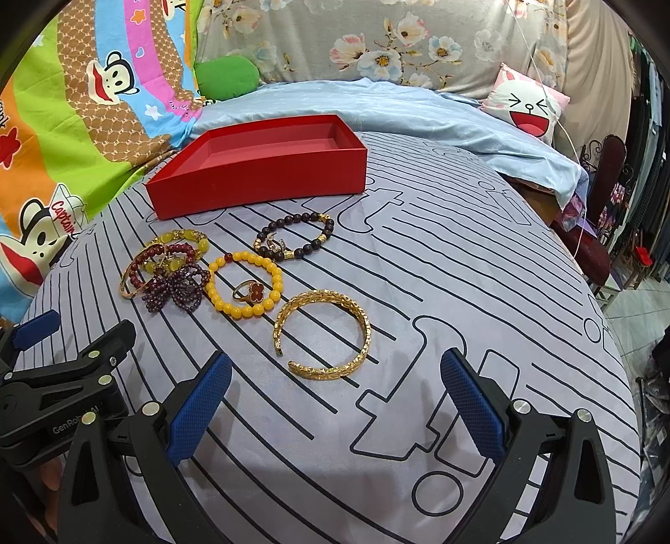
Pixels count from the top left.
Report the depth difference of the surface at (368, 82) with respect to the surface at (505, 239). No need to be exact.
How much farther the surface at (368, 82) is than the surface at (505, 239) from the camera: 30 inches.
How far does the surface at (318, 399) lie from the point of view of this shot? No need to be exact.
Looking through the camera, the surface at (318, 399) is about 5 inches away.
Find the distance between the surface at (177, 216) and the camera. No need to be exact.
The range from the camera to the surface at (177, 216) is 10 inches.
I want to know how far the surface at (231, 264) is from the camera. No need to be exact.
Measured from the camera, the surface at (231, 264) is 8 inches away.
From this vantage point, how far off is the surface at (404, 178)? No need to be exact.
The surface at (404, 178) is at a depth of 12 inches.
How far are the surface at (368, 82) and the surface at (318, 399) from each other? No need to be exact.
Measured point to point, the surface at (368, 82) and the surface at (318, 399) are 53 inches apart.
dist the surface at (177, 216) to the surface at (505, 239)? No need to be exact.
The surface at (505, 239) lies at a distance from the surface at (177, 216) of about 14 inches.
